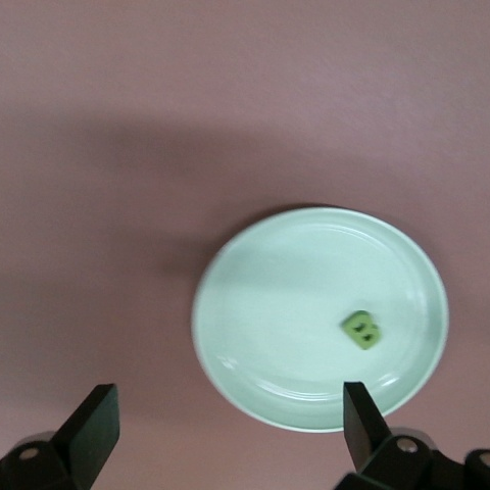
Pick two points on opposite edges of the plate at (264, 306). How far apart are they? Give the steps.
Physical span: about 19.7 cm
Edges: (199, 359), (439, 277)
Span in pixels = sqrt((439 - 199)^2 + (359 - 277)^2) = 254 px
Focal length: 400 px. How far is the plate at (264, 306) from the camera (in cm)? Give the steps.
Depth = focal length * physical span / span in pixels = 400 * 19.7 / 254 = 31.0 cm
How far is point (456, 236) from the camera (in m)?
0.31
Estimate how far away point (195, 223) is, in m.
0.32
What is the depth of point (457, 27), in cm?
26.3
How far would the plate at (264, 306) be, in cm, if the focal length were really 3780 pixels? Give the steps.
Depth = focal length * physical span / span in pixels = 3780 * 19.7 / 254 = 293.2 cm
